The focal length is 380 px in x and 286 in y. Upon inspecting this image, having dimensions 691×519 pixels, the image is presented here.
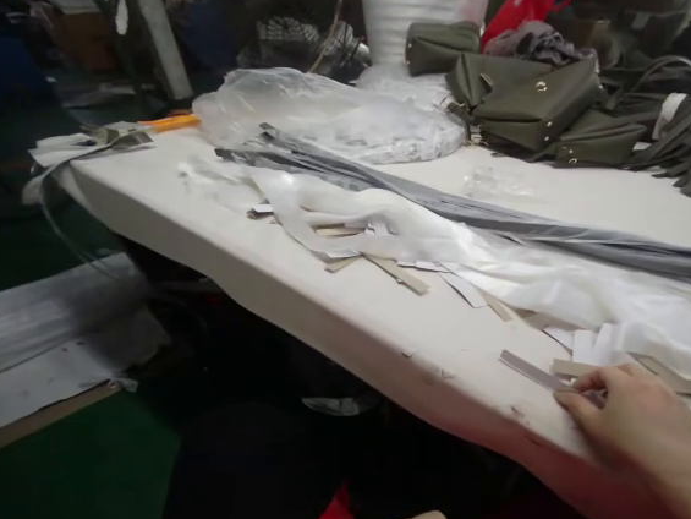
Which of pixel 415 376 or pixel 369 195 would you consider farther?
pixel 369 195

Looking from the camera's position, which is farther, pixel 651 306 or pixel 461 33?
pixel 461 33

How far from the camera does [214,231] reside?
624mm

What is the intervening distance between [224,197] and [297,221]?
0.593 feet

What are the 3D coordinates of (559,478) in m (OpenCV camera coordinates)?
(0.219, 0.298, 0.344)

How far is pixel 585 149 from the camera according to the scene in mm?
788

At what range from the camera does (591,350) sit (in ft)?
1.273

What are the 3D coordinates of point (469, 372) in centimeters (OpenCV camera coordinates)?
(13.0, 15.6, 37.5)

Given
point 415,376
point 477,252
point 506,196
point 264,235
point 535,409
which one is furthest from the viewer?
point 506,196

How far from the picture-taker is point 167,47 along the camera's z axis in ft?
3.222

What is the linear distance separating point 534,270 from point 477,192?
0.273 meters

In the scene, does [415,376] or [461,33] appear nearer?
[415,376]

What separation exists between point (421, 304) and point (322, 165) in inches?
18.04

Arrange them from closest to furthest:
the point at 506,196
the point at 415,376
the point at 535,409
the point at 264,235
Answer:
the point at 535,409
the point at 415,376
the point at 264,235
the point at 506,196

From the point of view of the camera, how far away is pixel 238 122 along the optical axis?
874 mm

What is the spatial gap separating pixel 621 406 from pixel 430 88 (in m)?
1.033

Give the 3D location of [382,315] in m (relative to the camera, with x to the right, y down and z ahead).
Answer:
(0.046, 0.089, 0.452)

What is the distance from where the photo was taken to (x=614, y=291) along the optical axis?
1.486 feet

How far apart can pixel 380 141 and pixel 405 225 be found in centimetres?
37.5

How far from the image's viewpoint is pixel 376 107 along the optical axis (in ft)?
2.746

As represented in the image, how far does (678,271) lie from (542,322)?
254 millimetres

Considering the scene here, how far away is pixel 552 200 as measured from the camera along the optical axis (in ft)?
2.112

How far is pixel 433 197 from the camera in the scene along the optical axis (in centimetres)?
66.2
